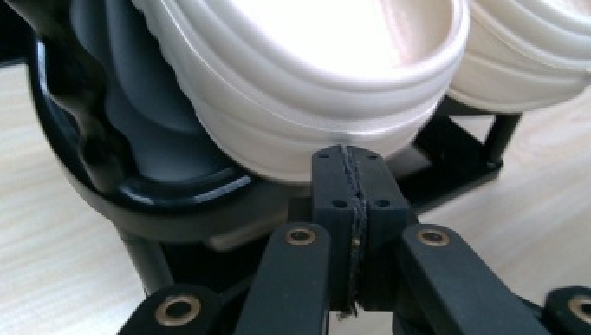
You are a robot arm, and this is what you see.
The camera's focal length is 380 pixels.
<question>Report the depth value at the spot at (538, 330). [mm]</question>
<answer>50mm</answer>
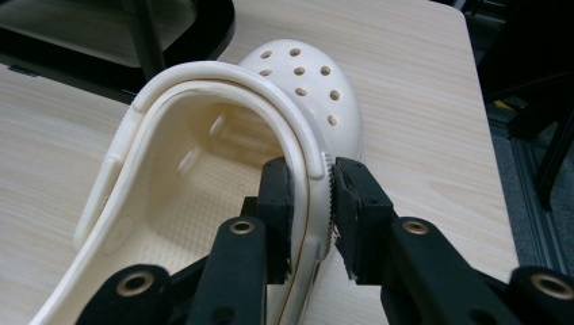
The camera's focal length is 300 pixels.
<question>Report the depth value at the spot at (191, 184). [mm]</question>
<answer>175mm</answer>
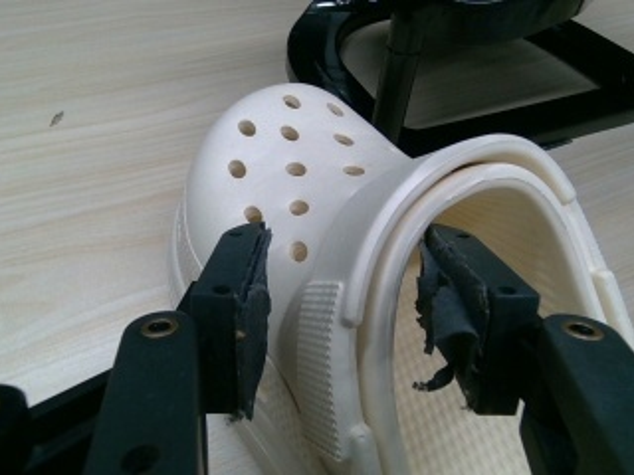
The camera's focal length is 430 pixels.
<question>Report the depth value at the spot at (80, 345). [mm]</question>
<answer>177mm</answer>
